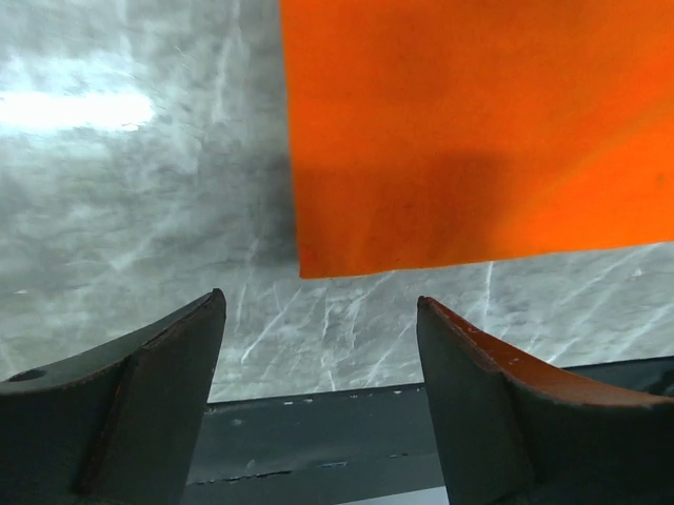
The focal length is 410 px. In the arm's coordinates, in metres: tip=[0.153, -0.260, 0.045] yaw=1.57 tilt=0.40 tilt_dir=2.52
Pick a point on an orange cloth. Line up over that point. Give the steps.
Orange cloth: at (467, 130)
Spot straight below the gripper: (306, 263)
Offset right in the picture ≈ 0.062 m
Offset up in the picture ≈ 0.052 m
Picture right, in the arm's axes = (cos(yaw), sin(yaw)) = (cos(1.57), sin(1.57)) = (0.001, 1.000)
Picture up, in the arm's axes = (-sin(yaw), cos(yaw)) = (-1.000, 0.001)
Move = offset right * picture right + offset up * picture up = 0.062 * (0.001, 1.000) + 0.052 * (-1.000, 0.001) = (-0.052, 0.062) m
New position = tip + move = (0.153, -0.260) + (-0.052, 0.062) = (0.101, -0.198) m
Distance to move = sqrt((-0.052)^2 + 0.062^2) = 0.081 m
Lined up already (within 0.02 m)? 0.081 >= 0.02, so no
